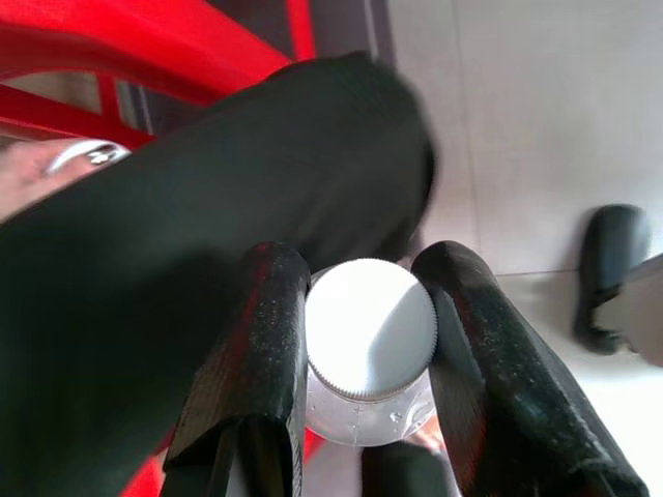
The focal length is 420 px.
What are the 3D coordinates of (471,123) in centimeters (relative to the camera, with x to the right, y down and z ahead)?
(19.1, -18.1, 59.9)

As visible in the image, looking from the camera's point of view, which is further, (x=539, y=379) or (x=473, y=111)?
(x=473, y=111)

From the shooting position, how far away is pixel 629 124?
0.53 meters

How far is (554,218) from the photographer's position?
0.58 metres

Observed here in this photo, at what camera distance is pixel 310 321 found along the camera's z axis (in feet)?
0.27

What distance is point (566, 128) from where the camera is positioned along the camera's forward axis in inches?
22.08

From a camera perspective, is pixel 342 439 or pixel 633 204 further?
pixel 633 204

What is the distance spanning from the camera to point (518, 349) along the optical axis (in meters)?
0.06

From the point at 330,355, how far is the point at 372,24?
65.1 cm

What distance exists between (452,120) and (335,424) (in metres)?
0.58

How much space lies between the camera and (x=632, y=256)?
552 mm

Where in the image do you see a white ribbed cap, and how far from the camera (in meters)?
(370, 329), 0.082 meters

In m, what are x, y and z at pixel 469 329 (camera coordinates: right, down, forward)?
(0.021, 0.013, 0.067)

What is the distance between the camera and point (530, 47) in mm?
559

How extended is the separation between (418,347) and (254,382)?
36 mm

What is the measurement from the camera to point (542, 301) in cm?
59.9

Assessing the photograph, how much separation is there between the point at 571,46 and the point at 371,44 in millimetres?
272

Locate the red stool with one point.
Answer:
[156, 42]

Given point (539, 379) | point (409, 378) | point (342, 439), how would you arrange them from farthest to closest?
point (342, 439) > point (409, 378) > point (539, 379)
